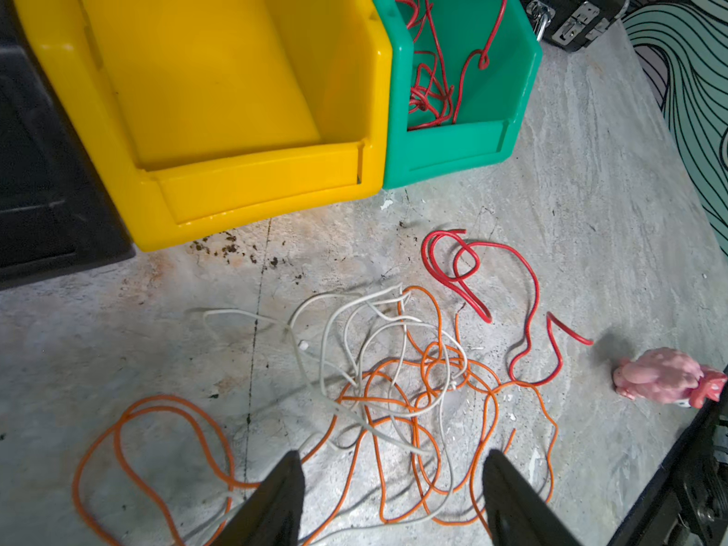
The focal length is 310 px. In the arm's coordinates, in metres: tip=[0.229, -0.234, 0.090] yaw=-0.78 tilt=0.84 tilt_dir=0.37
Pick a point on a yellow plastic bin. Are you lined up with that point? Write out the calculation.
Yellow plastic bin: pixel (225, 100)
Spot straight below the gripper: (324, 428)
Gap right in the image ~ -0.068 m
Gap up in the image ~ 0.169 m
Image right, in the arm's axes = (cos(yaw), sin(yaw)) = (cos(-0.78), sin(-0.78)) = (0.711, -0.703)
Image up, in the arm's axes = (-sin(yaw), cos(yaw)) = (0.703, 0.711)
Move = gap right * image right + gap up * image up = -0.068 * (0.711, -0.703) + 0.169 * (0.703, 0.711) = (0.070, 0.168) m
New position = tip + move = (0.229, -0.234) + (0.070, 0.168) = (0.299, -0.066) m
Distance to move = sqrt(0.070**2 + 0.168**2) = 0.182 m
Lined up (within 0.02 m)? 0.182 >= 0.02, so no
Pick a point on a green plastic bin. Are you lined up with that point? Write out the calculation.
Green plastic bin: pixel (474, 143)
Spot straight below the gripper: (324, 428)
Gap right in the image ~ 0.085 m
Gap up in the image ~ 0.169 m
Image right, in the arm's axes = (cos(yaw), sin(yaw)) = (cos(-0.78), sin(-0.78)) = (0.711, -0.703)
Image up, in the arm's axes = (-sin(yaw), cos(yaw)) = (0.703, 0.711)
Move = gap right * image right + gap up * image up = 0.085 * (0.711, -0.703) + 0.169 * (0.703, 0.711) = (0.179, 0.060) m
New position = tip + move = (0.229, -0.234) + (0.179, 0.060) = (0.408, -0.174) m
Distance to move = sqrt(0.179**2 + 0.060**2) = 0.189 m
Lined up (within 0.02 m)? 0.189 >= 0.02, so no
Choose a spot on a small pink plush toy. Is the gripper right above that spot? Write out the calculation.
Small pink plush toy: pixel (665, 377)
Spot straight below the gripper: (324, 428)
Gap right in the image ~ 0.251 m
Gap up in the image ~ 0.023 m
Image right, in the arm's axes = (cos(yaw), sin(yaw)) = (cos(-0.78), sin(-0.78)) = (0.711, -0.703)
Image up, in the arm's axes = (-sin(yaw), cos(yaw)) = (0.703, 0.711)
Move = gap right * image right + gap up * image up = 0.251 * (0.711, -0.703) + 0.023 * (0.703, 0.711) = (0.195, -0.160) m
New position = tip + move = (0.229, -0.234) + (0.195, -0.160) = (0.424, -0.394) m
Distance to move = sqrt(0.195**2 + (-0.160)**2) = 0.252 m
Lined up (within 0.02 m)? 0.252 >= 0.02, so no
